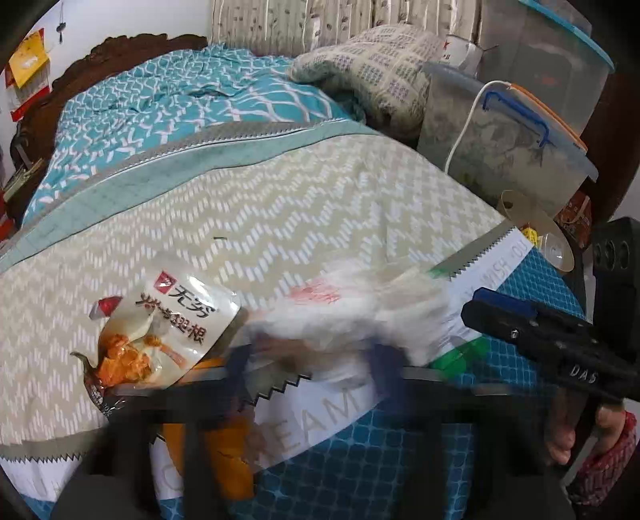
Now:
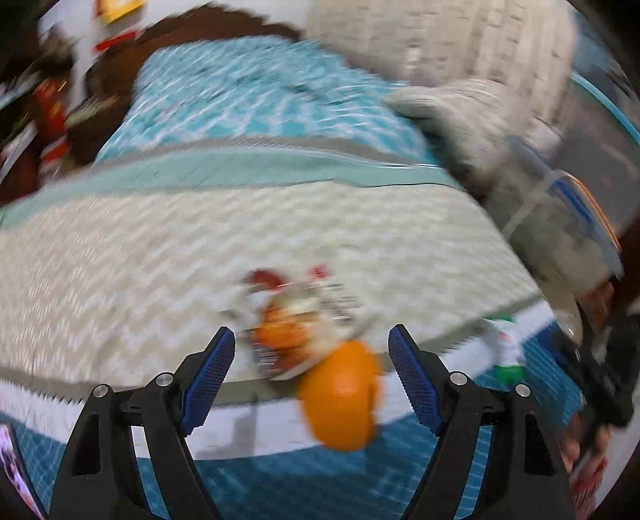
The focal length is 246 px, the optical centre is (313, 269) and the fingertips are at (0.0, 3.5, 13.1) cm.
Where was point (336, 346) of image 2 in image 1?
[184, 370]
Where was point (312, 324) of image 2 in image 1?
[150, 350]
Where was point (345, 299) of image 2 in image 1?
[190, 308]
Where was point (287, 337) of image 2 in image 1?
[125, 371]
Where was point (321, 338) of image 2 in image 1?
[162, 365]
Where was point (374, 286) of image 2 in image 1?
[250, 275]
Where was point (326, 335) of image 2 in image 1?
[170, 358]
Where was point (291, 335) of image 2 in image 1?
[129, 367]
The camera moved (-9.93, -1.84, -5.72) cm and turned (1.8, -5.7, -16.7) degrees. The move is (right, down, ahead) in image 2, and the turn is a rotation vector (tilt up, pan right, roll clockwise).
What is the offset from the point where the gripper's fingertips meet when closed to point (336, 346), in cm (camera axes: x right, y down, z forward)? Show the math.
Same point in image 1: (184, 370)
Lens distortion: too large to triangulate
Depth ≈ 18.8 cm
Right of the camera ≈ 1.8 cm
Down from the camera ≈ 6.2 cm
From the fingertips = (right, down, depth) − fingertips = (1.8, 6.2, 18.8) − (0.0, 3.5, 13.1) = (1.8, 2.7, 5.7) cm
Between the fingers? no
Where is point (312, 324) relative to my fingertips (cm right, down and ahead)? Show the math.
Same point in image 1: (150, 350)
Lens distortion: too large to triangulate
Depth ≈ 19.1 cm
Right of the camera = (x − centre x) × depth ÷ focal length = (312 − 313) × 19.1 ÷ 246 = -0.1 cm
Down from the camera = (y − centre y) × depth ÷ focal length = (324 − 269) × 19.1 ÷ 246 = 4.3 cm
From the fingertips = (right, down, depth) − fingertips = (-0.1, 4.3, 19.1) − (0.0, 3.5, 13.1) = (-0.1, 0.8, 6.0) cm
Between the fingers? no
